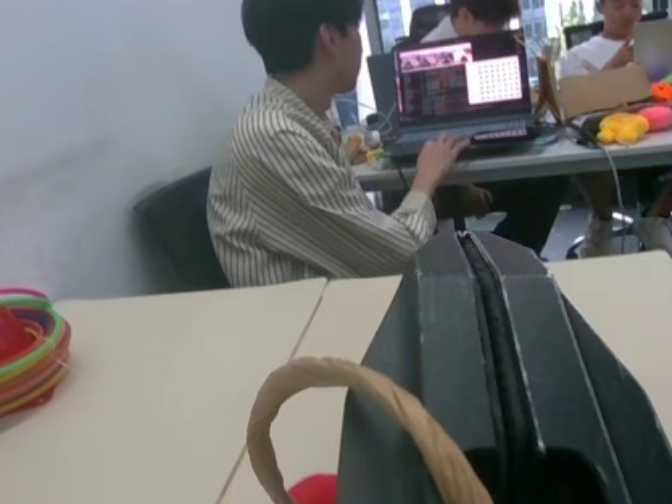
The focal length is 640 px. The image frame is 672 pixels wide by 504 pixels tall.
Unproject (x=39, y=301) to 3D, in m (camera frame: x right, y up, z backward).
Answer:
(-0.336, -0.056, -0.760)

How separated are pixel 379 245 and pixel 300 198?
0.453 feet

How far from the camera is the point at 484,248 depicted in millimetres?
84

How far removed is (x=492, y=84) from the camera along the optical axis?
4.027 feet

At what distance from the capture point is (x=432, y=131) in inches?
51.02

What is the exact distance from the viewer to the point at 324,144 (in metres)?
1.01

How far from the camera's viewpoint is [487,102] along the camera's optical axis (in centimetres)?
124.4

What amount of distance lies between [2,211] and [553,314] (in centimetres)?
95.9

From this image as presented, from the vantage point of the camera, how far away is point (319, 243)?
98.1 cm

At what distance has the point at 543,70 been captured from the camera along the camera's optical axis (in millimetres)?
1189

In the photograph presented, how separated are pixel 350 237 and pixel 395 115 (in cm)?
49.0

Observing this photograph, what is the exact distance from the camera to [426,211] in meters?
1.04

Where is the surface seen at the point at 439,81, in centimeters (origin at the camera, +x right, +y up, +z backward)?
(21.2, 35.1, -126.8)

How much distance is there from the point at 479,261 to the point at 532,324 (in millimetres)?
14

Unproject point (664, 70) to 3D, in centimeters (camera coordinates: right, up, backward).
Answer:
(65.5, 36.2, -118.5)

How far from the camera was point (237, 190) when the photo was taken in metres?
0.98

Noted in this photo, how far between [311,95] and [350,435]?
38.81 inches
